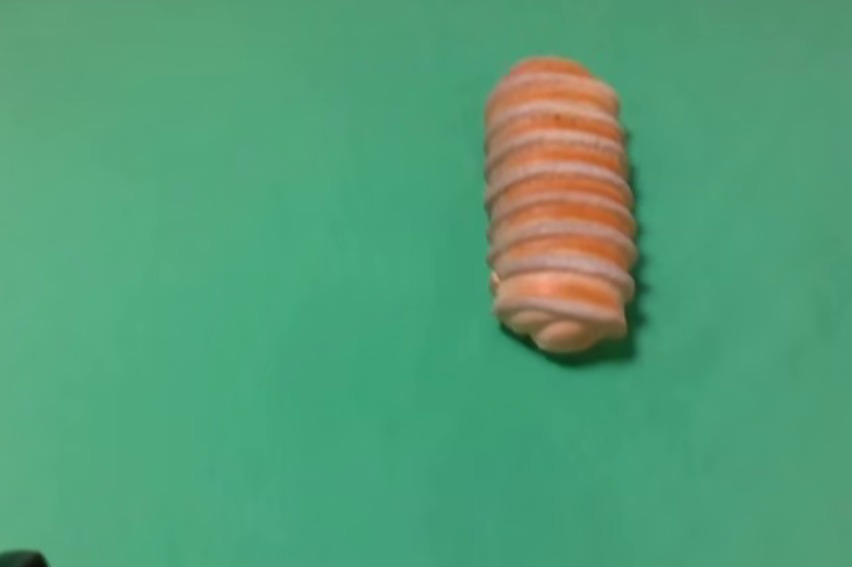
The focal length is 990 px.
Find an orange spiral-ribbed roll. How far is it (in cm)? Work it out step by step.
Pixel: (559, 200)
Edges: (487, 208), (631, 200)
Size in pixels = √((631 - 487)² + (208 - 200)²) = 144 px
True size ≈ 6.2 cm
Depth = focal length × true size / size in pixels = 990 × 6.2 / 144 = 42.6 cm
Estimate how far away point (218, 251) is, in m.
0.461
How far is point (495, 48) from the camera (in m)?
0.518
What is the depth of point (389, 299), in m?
0.446
